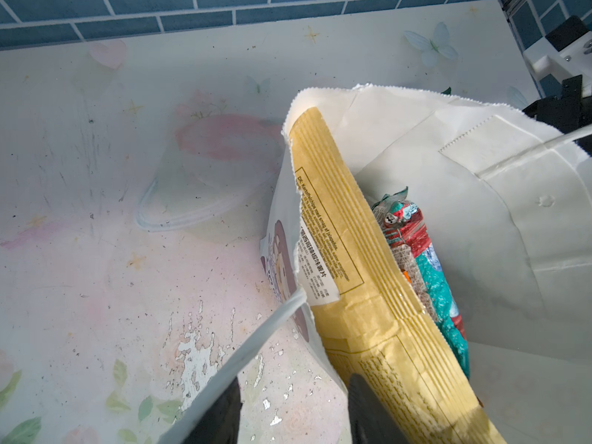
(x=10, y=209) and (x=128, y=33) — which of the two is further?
(x=128, y=33)

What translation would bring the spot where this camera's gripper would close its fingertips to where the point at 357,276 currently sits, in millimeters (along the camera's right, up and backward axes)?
(28, 36, -15)

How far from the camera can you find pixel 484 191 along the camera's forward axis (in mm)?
186

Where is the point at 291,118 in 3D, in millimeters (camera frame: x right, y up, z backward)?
(-3, 46, -125)

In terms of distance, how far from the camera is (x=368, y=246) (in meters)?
0.107

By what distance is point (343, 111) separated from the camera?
14.0 cm

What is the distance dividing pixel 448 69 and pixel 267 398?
649mm

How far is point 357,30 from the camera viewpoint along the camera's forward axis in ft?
1.674

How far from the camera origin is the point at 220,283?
0.354 metres

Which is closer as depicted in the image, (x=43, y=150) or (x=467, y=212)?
(x=467, y=212)

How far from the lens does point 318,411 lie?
0.335 m

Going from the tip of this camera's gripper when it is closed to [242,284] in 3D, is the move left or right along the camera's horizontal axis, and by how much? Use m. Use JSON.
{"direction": "left", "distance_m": 0.077}

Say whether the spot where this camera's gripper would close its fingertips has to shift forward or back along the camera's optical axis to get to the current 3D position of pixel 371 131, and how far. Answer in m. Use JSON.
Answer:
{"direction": "forward", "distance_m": 0.072}

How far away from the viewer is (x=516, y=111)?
5.38 inches

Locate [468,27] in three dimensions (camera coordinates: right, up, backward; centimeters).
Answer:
(36.4, 37.9, -56.5)

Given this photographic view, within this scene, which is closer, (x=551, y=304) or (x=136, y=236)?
(x=551, y=304)

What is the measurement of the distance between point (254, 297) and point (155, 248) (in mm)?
155

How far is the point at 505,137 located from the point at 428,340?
4.91 inches

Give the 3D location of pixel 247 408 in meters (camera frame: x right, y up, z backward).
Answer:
(-0.066, -0.238, -0.321)

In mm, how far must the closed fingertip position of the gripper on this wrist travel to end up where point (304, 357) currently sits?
289

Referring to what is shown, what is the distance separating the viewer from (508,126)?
0.472 feet

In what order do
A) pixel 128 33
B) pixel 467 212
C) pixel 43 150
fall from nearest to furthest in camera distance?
1. pixel 467 212
2. pixel 43 150
3. pixel 128 33

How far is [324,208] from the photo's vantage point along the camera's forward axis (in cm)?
11.6

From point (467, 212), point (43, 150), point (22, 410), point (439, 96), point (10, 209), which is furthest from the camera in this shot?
point (43, 150)

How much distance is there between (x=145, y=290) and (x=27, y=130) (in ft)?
0.902

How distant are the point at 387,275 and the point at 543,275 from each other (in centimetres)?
15.6

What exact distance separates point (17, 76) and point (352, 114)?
51.7 centimetres
